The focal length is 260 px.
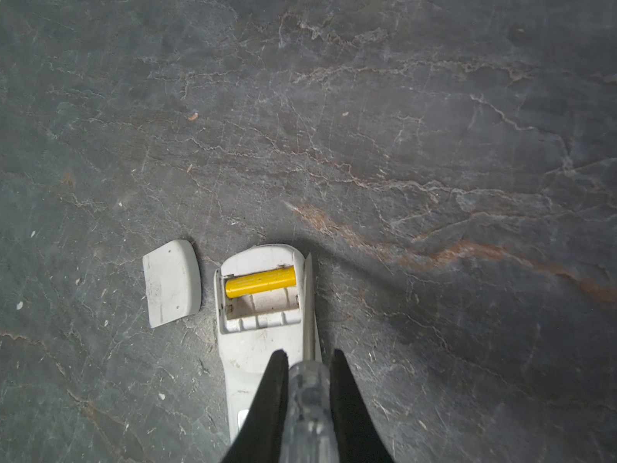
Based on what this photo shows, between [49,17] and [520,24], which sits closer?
[520,24]

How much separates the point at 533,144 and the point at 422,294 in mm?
92

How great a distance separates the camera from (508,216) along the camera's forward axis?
130 millimetres

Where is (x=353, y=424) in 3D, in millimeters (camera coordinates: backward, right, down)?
(-59, 10, 40)

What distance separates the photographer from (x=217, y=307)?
15.0 cm

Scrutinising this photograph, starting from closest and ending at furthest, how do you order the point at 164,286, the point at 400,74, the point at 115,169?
1. the point at 400,74
2. the point at 164,286
3. the point at 115,169

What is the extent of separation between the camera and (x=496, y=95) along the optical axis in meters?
0.14

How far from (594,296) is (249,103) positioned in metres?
0.22

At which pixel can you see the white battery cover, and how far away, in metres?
[172, 282], 0.177 metres

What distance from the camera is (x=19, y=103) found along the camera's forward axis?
27.9 centimetres

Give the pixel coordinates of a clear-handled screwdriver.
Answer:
(309, 396)

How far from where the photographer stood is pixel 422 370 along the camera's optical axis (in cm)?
13.3

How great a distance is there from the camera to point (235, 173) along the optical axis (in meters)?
0.18

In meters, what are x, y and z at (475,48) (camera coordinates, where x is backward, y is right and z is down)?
(-0.144, 0.096, -0.098)

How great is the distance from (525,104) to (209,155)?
196 millimetres

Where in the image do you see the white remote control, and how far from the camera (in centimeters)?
(262, 344), 13.9 centimeters

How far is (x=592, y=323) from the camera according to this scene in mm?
116

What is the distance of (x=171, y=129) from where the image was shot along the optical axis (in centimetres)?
20.6

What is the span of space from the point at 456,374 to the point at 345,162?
0.12 meters

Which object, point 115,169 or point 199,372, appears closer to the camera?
point 199,372
